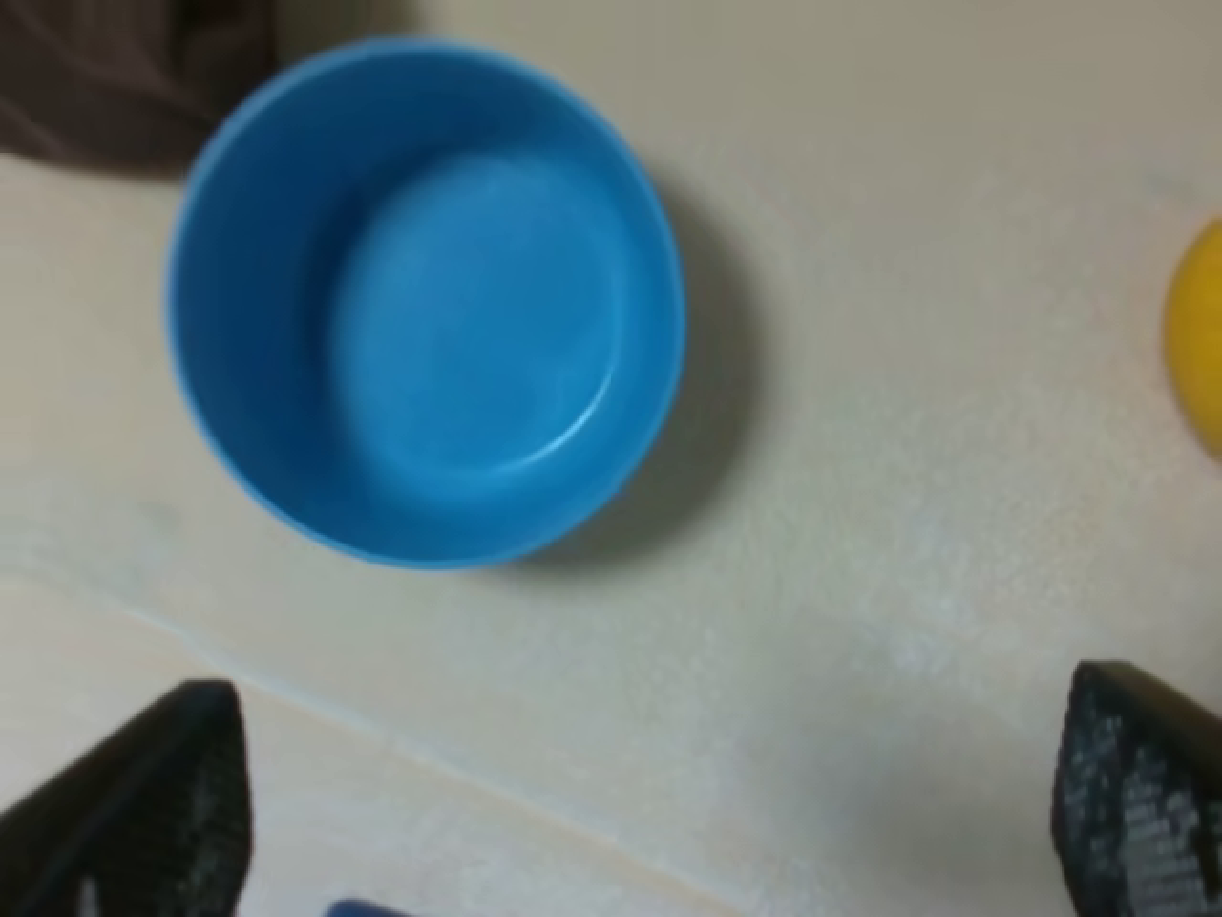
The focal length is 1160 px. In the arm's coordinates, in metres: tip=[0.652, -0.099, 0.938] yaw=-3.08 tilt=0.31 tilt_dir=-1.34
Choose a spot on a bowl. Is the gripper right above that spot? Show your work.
Bowl: at (426, 277)
Spot straight below the gripper: (638, 504)
Offset right in the picture: about -0.055 m
Offset up in the picture: about 0.060 m
Picture right, in the arm's axes = (cos(yaw), sin(yaw)) = (cos(-3.08), sin(-3.08)) = (-0.998, -0.062)
Picture up, in the arm's axes = (-sin(yaw), cos(yaw)) = (0.062, -0.998)
Move = offset right * picture right + offset up * picture up = -0.055 * (-0.998, -0.062) + 0.060 * (0.062, -0.998) = (0.059, -0.056) m
Goal = tip + move = (0.652, -0.099) + (0.059, -0.056) = (0.711, -0.155) m
Distance to move = sqrt(0.059^2 + (-0.056)^2) = 0.081 m
Lined up (within 0.02 m)? 0.081 >= 0.02, so no
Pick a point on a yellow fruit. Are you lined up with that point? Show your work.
Yellow fruit: at (1194, 304)
Spot straight below the gripper: (638, 504)
Offset right in the picture: about 0.134 m
Offset up in the picture: about 0.053 m
Picture right, in the arm's axes = (cos(yaw), sin(yaw)) = (cos(-3.08), sin(-3.08)) = (-0.998, -0.062)
Picture up, in the arm's axes = (-sin(yaw), cos(yaw)) = (0.062, -0.998)
Move = offset right * picture right + offset up * picture up = 0.134 * (-0.998, -0.062) + 0.053 * (0.062, -0.998) = (-0.130, -0.061) m
Goal = tip + move = (0.652, -0.099) + (-0.130, -0.061) = (0.522, -0.160) m
Distance to move = sqrt((-0.130)^2 + (-0.061)^2) = 0.144 m
Lined up (within 0.02 m)? 0.144 >= 0.02, so no
